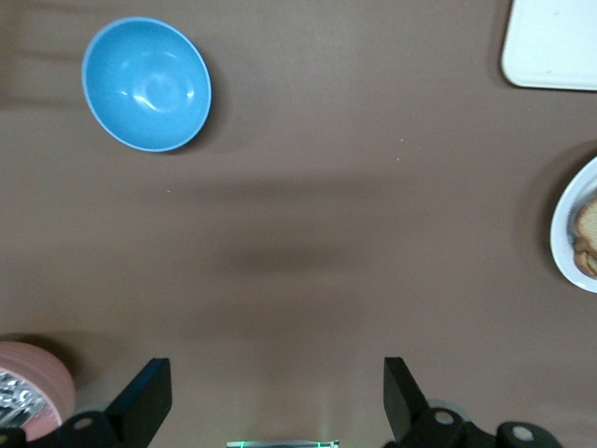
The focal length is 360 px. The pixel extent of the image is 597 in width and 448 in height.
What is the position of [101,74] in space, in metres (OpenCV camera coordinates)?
(-0.219, -0.168, 0.392)

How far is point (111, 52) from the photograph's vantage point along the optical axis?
1.271 ft

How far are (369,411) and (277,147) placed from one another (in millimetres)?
456

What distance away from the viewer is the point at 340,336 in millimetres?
553

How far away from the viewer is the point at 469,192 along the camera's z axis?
19.27 inches

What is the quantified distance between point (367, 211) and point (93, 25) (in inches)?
15.63

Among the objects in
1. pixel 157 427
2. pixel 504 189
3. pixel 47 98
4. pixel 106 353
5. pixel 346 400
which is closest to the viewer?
pixel 157 427

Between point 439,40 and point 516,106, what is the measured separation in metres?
0.13

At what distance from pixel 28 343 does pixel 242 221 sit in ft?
1.24

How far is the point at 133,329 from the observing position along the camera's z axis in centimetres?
53.5

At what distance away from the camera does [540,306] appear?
552mm

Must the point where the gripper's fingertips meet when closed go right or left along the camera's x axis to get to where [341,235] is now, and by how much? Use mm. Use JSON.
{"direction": "right", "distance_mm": 66}

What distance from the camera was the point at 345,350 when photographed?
22.13 inches

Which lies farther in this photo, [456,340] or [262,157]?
[456,340]

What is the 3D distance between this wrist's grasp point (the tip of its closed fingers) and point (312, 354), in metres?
0.42

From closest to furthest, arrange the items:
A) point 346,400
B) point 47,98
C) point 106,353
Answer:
point 47,98, point 106,353, point 346,400

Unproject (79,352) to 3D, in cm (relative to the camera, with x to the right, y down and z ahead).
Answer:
(-33.7, 18.9, 54.5)

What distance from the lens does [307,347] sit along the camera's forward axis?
1.829 ft

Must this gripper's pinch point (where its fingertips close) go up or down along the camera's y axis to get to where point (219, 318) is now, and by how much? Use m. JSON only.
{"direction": "down", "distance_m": 0.072}

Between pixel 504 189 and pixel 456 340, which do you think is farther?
pixel 456 340

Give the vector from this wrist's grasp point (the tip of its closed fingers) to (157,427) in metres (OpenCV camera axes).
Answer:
(-0.045, 0.014, -0.027)

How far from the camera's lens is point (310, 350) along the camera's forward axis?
559 mm

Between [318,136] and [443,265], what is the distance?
0.26 meters

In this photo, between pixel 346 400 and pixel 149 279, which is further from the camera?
pixel 346 400

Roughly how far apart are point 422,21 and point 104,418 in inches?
18.81

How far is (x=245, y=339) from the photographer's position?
0.55 m

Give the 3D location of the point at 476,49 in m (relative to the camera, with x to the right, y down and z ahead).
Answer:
(0.211, -0.215, 0.433)
